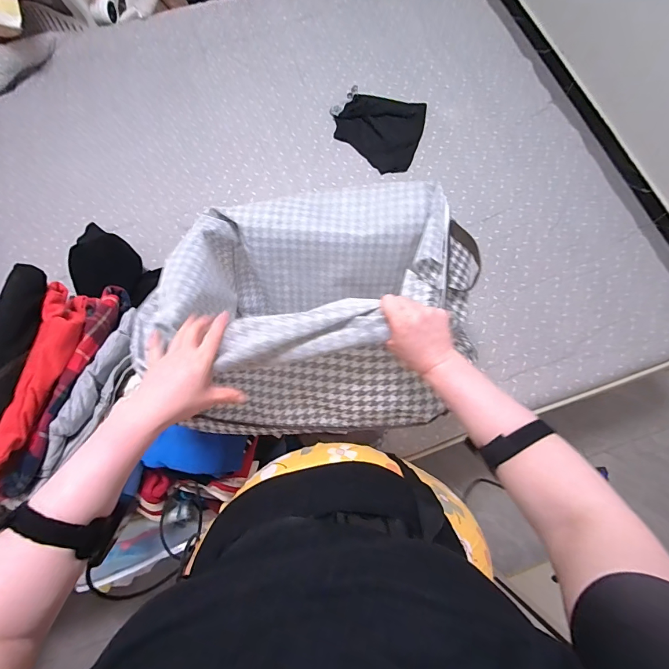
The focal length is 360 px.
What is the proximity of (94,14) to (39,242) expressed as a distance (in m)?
0.904

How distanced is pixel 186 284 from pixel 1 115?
1.328 meters

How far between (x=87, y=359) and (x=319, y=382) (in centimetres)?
49.2

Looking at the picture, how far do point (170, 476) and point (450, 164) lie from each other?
117.9 cm

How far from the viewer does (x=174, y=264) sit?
61.9cm

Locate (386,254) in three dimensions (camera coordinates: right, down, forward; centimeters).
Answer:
(10.4, -16.1, 73.2)

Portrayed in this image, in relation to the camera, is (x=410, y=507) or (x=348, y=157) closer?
(x=410, y=507)

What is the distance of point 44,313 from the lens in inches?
27.53

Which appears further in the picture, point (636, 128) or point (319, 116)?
point (636, 128)

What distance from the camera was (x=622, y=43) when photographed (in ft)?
5.479

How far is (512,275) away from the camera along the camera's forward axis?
1086mm

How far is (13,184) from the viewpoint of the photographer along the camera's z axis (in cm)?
125.1

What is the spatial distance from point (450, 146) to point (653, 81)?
4.017 ft

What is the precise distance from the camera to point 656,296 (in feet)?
3.387

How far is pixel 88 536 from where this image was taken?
346 mm

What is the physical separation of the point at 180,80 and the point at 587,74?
1936mm

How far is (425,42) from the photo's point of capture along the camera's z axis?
4.349ft

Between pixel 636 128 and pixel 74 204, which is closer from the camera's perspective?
pixel 74 204

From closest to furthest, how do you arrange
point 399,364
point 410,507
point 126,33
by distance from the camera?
1. point 410,507
2. point 399,364
3. point 126,33

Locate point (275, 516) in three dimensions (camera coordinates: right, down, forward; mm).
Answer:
(-57, 177, 354)

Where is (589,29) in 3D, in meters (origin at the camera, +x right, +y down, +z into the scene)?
(1.238, -1.480, 1.765)

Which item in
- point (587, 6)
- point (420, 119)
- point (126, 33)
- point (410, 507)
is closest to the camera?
point (410, 507)

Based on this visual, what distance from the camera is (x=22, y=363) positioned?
68.5 cm
